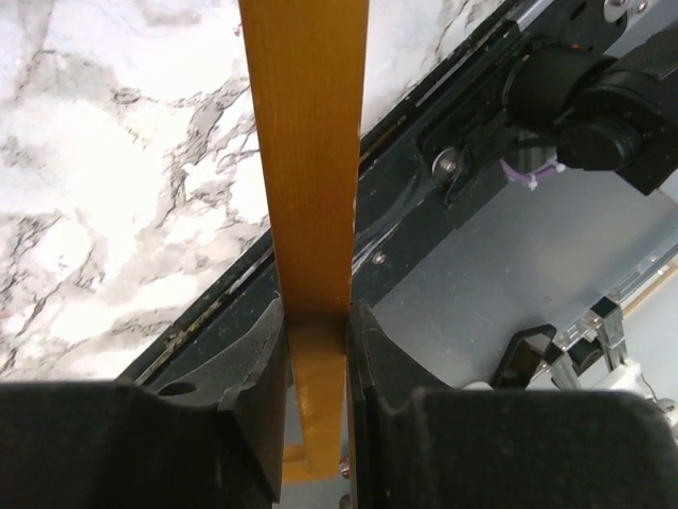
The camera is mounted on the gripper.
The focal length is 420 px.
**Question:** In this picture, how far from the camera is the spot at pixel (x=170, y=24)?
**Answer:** approx. 21 cm

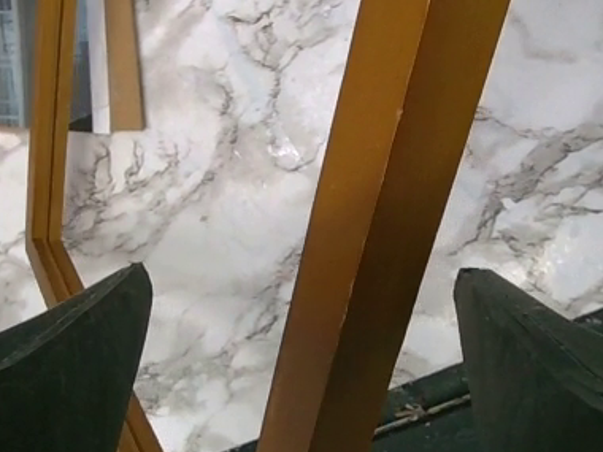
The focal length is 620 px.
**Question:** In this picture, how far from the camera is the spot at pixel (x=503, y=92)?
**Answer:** approx. 32 cm

